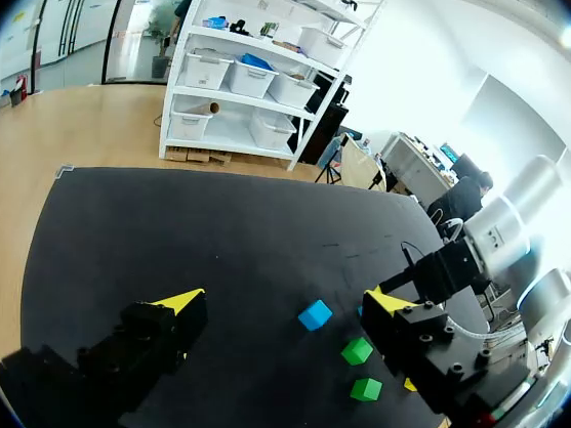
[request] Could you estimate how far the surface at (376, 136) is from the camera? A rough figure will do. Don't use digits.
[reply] Nine feet
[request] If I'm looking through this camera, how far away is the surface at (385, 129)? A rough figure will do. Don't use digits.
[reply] Nine feet
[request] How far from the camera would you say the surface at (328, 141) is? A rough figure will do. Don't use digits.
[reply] Seven feet
